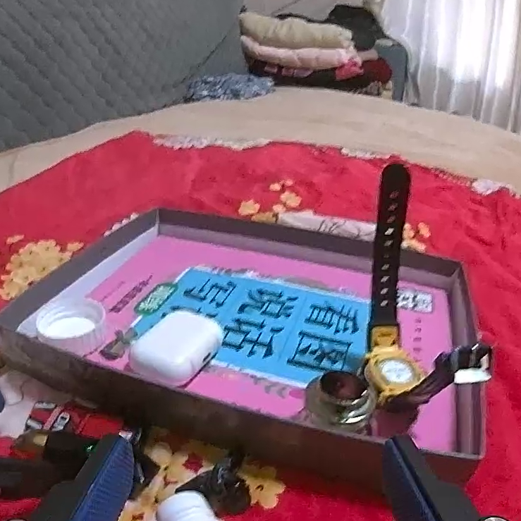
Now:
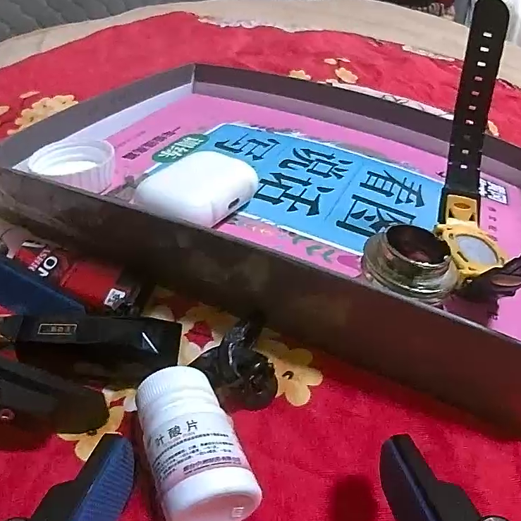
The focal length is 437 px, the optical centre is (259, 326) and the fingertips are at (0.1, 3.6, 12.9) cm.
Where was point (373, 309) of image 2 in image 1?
[316, 435]
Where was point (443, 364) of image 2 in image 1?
[369, 468]
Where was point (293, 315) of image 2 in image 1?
[262, 441]
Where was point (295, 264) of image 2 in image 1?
[254, 413]
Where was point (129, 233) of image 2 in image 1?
[127, 387]
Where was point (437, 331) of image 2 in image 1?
[361, 449]
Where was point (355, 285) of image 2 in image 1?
[299, 425]
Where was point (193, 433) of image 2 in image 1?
out of view
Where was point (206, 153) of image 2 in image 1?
[177, 312]
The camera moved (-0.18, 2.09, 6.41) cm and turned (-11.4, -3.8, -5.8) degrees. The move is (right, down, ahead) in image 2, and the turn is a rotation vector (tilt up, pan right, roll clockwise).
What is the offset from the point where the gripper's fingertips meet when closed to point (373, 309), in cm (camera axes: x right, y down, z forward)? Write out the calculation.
In image 1: (316, 435)
Lens distortion: too large to triangulate
Estimated depth ≈ 13.8 cm
Right of the camera = (x - centre x) × depth / focal length = (373 - 259) × 13.8 / 437 = 3.6 cm
Down from the camera = (y - centre y) × depth / focal length = (309 - 326) × 13.8 / 437 = -0.5 cm
From the fingertips = (right, down, depth) - fingertips = (3.6, -0.5, 13.8) - (0.1, 3.6, 12.9) = (3.5, -4.1, 0.9) cm
If I closed now, would that point be between the fingertips? no
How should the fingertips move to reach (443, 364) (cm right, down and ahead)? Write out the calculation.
In image 1: (369, 468)
Lens distortion: noticeable, but triangulation still works here
Without the rotation = (369, 468) rotated by (11.4, 3.8, 5.8) degrees = (384, 390)
Shift in x = 384 - 443 = -59 px
Pixels from centre = 384 - 259 = 125 px
Depth = (focal length × move right - pixels from centre × move ahead) / shift = (437 × (-0.18) - 125 × 6.41) / (-59) = (-78.66 - 801.25) / (-59) = -879.91 / (-59) = 14.9 cm
Right of the camera ≈ 6.7 cm
Down from the camera ≈ 1.4 cm
From the fingertips = (right, down, depth) - fingertips = (6.7, 1.4, 14.9) - (0.1, 3.6, 12.9) = (6.6, -2.2, 2.0) cm
If I closed now, would that point be between the fingertips? no
